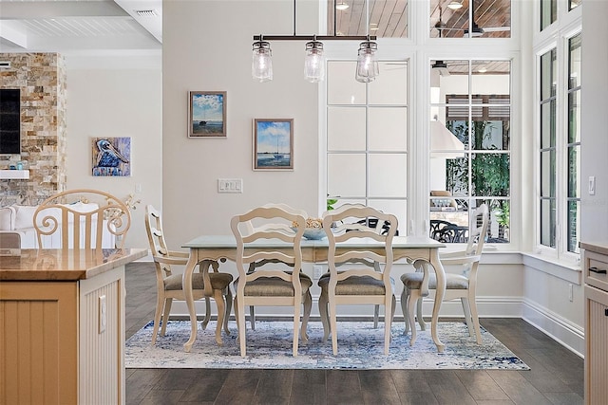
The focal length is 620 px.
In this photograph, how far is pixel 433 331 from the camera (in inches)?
173

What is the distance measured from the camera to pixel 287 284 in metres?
4.20

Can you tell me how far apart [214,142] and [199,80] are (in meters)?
0.57

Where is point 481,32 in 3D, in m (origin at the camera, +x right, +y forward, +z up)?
(1.60, 5.62, 1.54)

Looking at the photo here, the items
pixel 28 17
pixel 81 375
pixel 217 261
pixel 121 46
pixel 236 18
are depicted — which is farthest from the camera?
pixel 121 46

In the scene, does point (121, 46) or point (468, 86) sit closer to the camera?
point (468, 86)

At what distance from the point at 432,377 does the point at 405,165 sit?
2.35 metres

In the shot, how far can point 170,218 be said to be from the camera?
5.51 metres

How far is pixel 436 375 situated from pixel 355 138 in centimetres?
250

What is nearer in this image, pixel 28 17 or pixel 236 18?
pixel 236 18

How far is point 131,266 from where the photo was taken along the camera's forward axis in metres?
9.56

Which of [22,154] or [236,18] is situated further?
[22,154]

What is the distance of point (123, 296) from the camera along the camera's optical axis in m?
2.16

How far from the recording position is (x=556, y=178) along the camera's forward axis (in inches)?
193

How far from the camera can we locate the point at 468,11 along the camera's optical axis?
5.63m

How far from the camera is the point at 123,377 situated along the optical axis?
222cm

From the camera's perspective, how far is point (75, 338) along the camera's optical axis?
1766mm

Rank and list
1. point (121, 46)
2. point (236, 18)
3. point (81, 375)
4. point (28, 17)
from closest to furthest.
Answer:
1. point (81, 375)
2. point (236, 18)
3. point (28, 17)
4. point (121, 46)

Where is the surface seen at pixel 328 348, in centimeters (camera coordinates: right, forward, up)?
(17, 440, -104)

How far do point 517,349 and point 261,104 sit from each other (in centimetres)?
289

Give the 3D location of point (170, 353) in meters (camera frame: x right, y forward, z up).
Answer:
(-0.91, 4.26, -1.03)

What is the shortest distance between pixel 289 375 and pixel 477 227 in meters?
2.48

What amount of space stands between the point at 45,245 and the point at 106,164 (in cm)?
372
